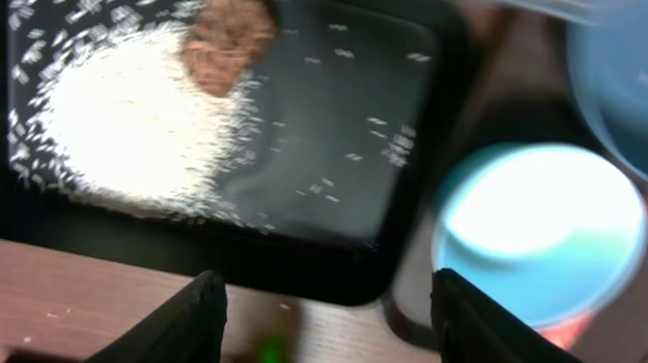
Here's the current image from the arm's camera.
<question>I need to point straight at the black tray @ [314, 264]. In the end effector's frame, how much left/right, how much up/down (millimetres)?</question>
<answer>9 millimetres to the left / 111 millimetres down</answer>
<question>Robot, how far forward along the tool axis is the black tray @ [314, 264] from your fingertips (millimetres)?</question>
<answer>131 millimetres</answer>
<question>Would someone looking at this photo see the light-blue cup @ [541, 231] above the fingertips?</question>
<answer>Yes</answer>
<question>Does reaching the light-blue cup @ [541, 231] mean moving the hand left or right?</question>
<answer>Right</answer>
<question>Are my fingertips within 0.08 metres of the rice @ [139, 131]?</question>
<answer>No</answer>
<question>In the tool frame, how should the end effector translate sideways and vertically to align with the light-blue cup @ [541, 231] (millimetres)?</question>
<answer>152 millimetres to the right / 91 millimetres down</answer>
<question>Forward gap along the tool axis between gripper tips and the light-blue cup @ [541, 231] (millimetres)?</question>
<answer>143 millimetres</answer>
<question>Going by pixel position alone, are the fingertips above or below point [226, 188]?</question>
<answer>Below</answer>
